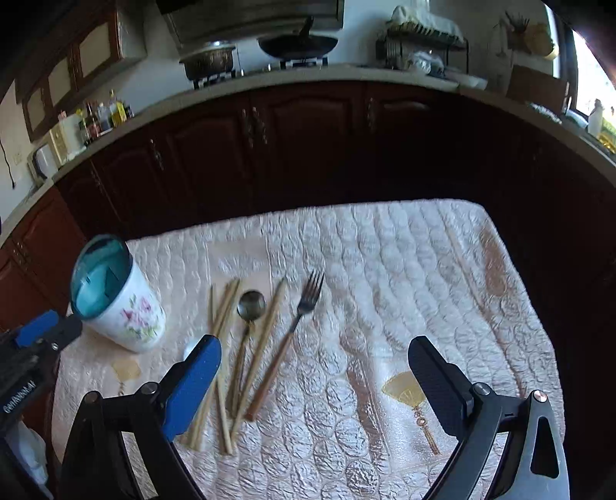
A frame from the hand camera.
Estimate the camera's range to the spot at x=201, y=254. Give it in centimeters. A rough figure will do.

Approximately 35 cm

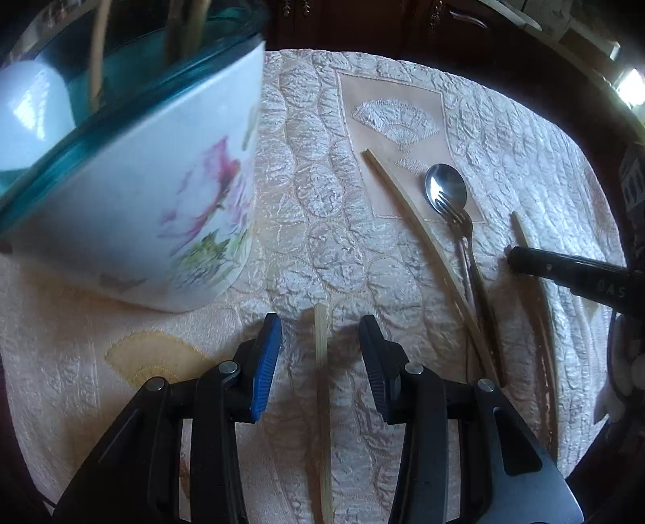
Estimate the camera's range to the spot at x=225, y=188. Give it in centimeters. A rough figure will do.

Approximately 7 cm

